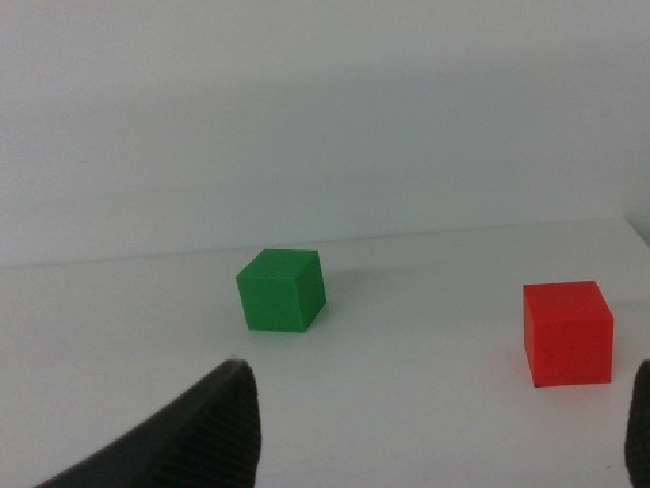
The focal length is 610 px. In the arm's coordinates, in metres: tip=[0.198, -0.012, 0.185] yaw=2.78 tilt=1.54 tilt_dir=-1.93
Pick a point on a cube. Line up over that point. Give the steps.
Cube: pixel (568, 316)
Spot straight below the gripper: below the image
Error right in the image ≈ 0.081 m
Error up in the image ≈ 0.241 m
Image right, in the arm's axes = (cos(yaw), sin(yaw)) = (cos(2.78), sin(2.78)) = (-0.935, 0.354)
Image up, in the arm's axes = (-sin(yaw), cos(yaw)) = (-0.354, -0.935)
Move = error right · image right + error up · image up = 0.081 · (-0.935, 0.354) + 0.241 · (-0.354, -0.935) = (-0.161, -0.197) m
Goal = tip + move = (0.198, -0.012) + (-0.161, -0.197) = (0.037, -0.209) m
Distance to move = √((-0.161)² + (-0.197)²) = 0.254 m
Lined up before moving (within 0.02 m)? 0.254 ≥ 0.02, so no
